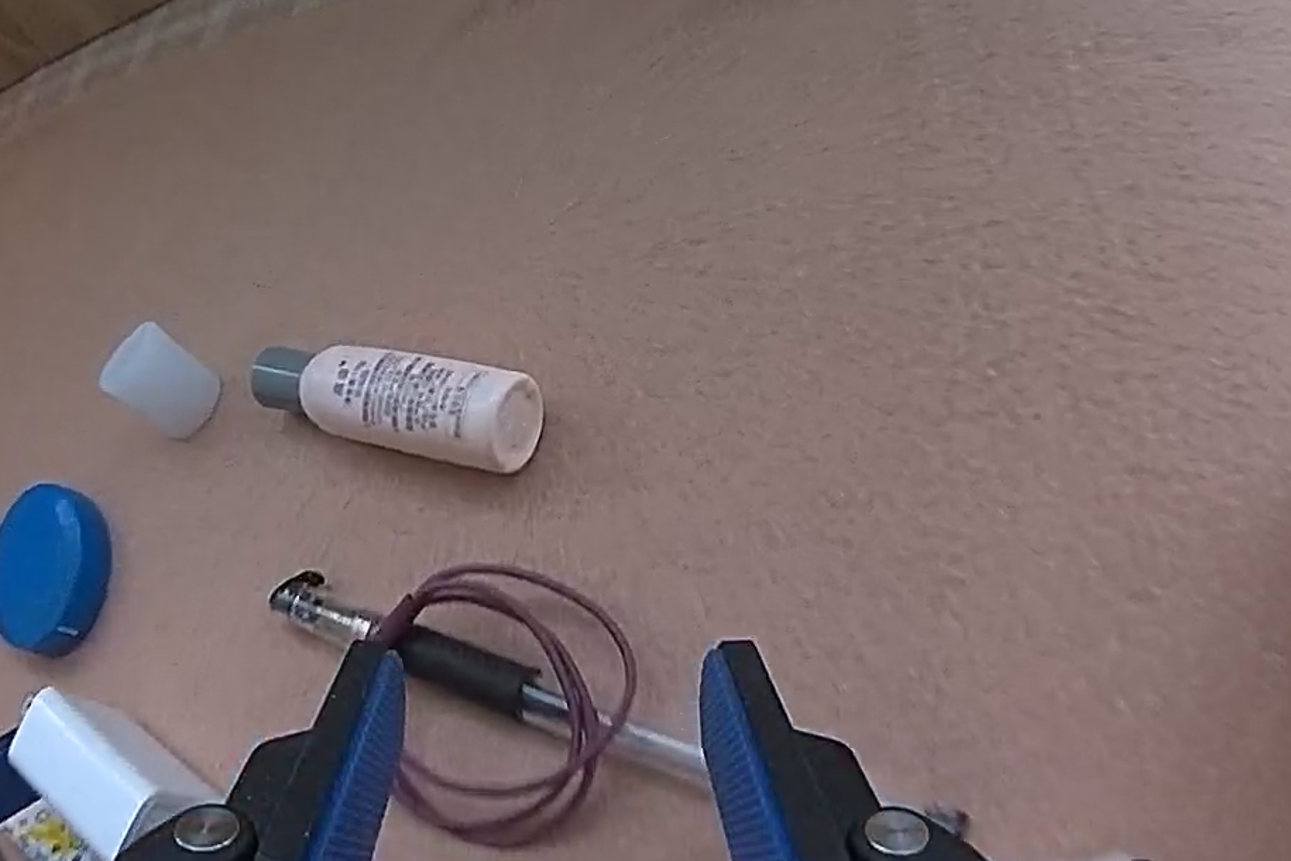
<question>Grasp planning: width of the small bottle at (x=431, y=407)?</question>
<answer>About 0.8 inches</answer>
<question>Give me the range from the camera to the small bottle at (x=431, y=407).</question>
<answer>About 6.7 inches</answer>
